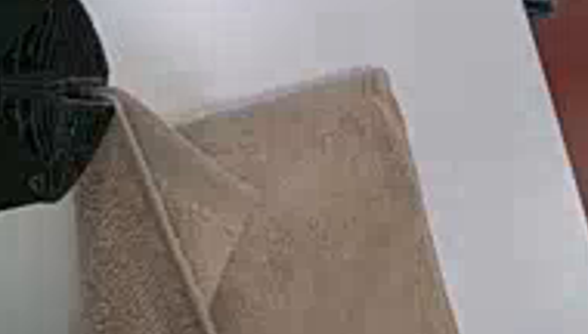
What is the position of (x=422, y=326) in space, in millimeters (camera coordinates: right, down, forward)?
(74, 90, 396)

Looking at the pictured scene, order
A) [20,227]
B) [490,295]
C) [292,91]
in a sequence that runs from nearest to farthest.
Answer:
[20,227] < [292,91] < [490,295]

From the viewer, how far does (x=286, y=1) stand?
1.220ft

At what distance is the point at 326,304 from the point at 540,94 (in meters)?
0.259

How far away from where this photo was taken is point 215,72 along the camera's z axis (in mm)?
339

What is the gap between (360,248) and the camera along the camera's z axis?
37.4 centimetres

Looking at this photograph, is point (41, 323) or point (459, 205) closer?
point (41, 323)

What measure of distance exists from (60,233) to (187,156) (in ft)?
0.207

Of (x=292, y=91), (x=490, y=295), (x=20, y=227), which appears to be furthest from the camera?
(x=490, y=295)

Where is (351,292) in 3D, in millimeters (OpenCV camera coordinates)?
(31, 65, 366)

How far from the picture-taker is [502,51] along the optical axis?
0.482 meters

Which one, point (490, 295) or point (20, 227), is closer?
point (20, 227)

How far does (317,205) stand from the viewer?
36.0cm

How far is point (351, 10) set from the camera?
39.9 cm

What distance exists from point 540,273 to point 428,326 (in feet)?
0.397

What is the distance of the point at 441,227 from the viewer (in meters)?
0.420

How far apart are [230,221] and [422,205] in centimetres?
13.8

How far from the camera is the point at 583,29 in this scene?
7.923ft

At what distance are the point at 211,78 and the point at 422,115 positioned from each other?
0.151 metres

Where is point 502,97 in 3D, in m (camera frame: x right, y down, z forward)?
(0.151, -0.051, 0.475)

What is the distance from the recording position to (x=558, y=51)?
7.403 feet

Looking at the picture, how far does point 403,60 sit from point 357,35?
0.039m
